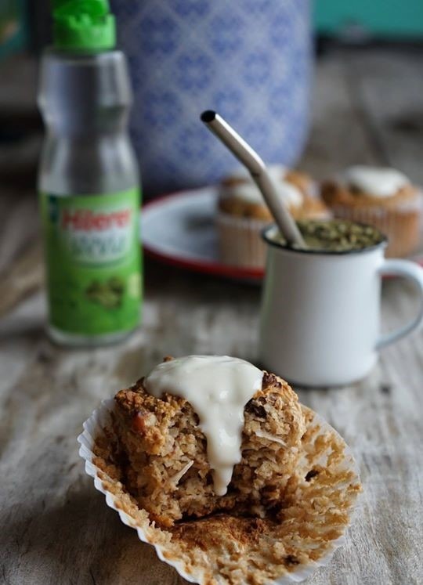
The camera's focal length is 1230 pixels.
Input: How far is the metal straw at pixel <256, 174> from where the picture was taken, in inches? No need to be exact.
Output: 22
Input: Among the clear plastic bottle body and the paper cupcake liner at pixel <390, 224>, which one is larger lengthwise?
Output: clear plastic bottle body
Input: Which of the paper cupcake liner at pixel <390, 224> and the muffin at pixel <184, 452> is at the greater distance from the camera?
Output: paper cupcake liner
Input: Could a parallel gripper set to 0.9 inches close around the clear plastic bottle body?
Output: no
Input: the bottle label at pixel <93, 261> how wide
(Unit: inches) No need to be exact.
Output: 2
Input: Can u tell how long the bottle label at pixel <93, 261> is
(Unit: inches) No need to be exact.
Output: 3
